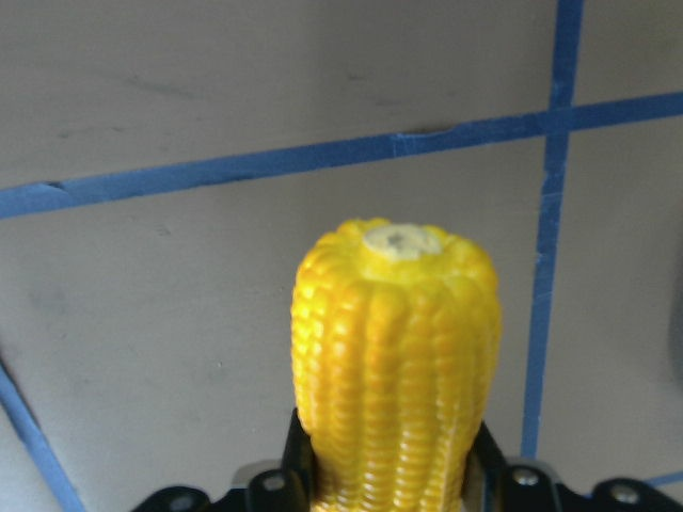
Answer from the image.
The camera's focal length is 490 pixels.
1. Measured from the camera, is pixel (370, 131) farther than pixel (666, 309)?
no
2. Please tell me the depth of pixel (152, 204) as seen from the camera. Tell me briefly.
0.184 m from the camera.
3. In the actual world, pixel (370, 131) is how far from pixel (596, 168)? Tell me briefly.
I get 0.098 m.
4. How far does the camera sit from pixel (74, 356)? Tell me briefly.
Looks like 0.208 m.
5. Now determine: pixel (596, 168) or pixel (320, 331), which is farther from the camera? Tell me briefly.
Pixel (596, 168) is the more distant one.
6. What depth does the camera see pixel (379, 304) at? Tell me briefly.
Roughly 0.102 m.
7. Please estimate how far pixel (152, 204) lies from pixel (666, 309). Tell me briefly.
The distance is about 0.246 m.
